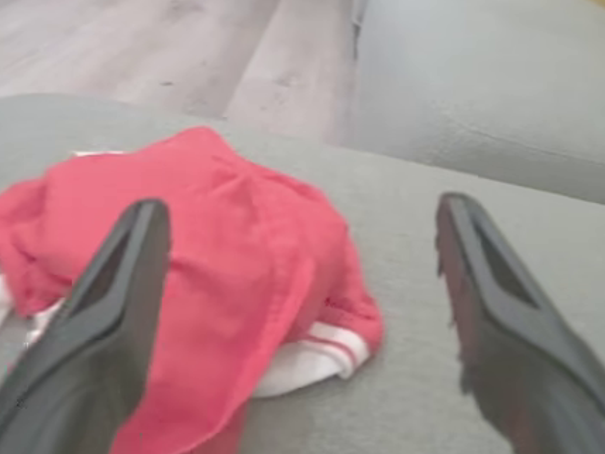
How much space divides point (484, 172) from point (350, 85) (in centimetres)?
108.1

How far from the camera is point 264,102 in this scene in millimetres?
1533

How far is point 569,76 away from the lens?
862 millimetres

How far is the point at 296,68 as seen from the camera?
5.879 feet

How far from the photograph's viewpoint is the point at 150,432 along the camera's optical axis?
0.214 m

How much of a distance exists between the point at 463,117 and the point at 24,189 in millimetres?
533

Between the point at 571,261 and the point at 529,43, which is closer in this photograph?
the point at 571,261

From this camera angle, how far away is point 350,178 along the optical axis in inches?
18.33

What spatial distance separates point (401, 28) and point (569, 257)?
75.8 centimetres

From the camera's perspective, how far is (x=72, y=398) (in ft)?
0.240

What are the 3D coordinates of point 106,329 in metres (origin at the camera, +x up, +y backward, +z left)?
(-0.012, -0.080, 0.022)

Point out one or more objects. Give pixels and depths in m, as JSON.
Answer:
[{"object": "garment", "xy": [229, 284], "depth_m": 0.251}]

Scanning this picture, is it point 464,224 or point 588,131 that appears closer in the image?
point 464,224

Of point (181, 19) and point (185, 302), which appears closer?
point (185, 302)

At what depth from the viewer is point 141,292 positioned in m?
0.090

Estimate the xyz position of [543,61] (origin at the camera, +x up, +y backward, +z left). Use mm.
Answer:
(221, -902, -321)

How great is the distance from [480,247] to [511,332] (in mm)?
18

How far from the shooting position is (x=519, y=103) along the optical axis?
0.772 metres
